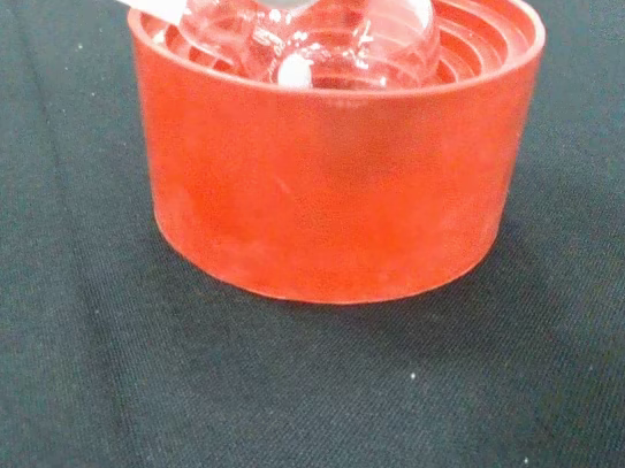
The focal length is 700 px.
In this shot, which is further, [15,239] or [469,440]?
[15,239]

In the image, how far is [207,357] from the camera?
5.51 inches

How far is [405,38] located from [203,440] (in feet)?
0.331

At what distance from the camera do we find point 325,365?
0.140 m

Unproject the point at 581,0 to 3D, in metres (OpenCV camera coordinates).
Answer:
(0.132, -0.115, 0.355)

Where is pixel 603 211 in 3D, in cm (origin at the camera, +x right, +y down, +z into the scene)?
(7.8, -0.6, 19.1)

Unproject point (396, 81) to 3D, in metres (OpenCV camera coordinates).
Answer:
(0.019, -0.035, 0.162)

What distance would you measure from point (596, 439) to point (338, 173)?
0.068 meters

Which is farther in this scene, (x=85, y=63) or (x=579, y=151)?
(x=85, y=63)

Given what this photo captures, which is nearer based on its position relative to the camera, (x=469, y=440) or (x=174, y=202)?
(x=469, y=440)

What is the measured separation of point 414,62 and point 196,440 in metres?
0.098

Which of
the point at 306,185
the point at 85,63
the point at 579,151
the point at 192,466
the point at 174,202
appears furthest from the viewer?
the point at 85,63

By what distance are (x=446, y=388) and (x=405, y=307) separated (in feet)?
0.080

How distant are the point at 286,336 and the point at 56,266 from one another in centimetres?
5.8

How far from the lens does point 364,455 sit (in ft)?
0.399

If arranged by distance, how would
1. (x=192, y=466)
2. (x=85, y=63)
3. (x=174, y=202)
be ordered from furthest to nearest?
1. (x=85, y=63)
2. (x=174, y=202)
3. (x=192, y=466)

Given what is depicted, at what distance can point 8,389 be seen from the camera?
0.430 ft

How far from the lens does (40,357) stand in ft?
0.455

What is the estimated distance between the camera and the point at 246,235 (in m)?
0.151

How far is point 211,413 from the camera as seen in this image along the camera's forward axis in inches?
5.04

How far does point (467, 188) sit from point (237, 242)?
5.1 centimetres

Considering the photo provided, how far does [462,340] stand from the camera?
0.147 m

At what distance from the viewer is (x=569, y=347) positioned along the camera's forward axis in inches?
5.76
